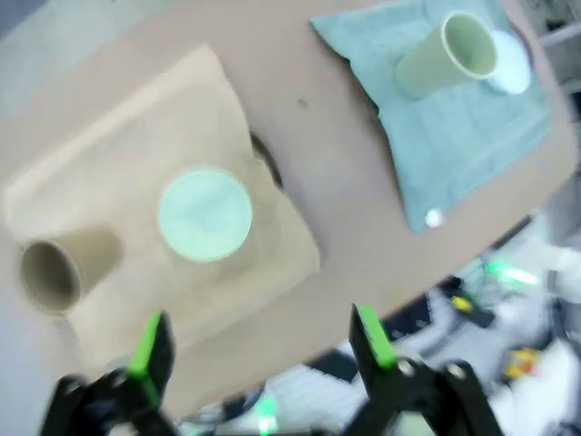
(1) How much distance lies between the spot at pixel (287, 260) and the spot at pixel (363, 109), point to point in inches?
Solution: Just about 9.8 inches.
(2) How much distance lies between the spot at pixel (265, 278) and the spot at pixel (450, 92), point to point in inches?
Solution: Just about 16.6 inches.
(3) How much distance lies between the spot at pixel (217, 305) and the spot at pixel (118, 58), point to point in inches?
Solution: Just about 15.6 inches.
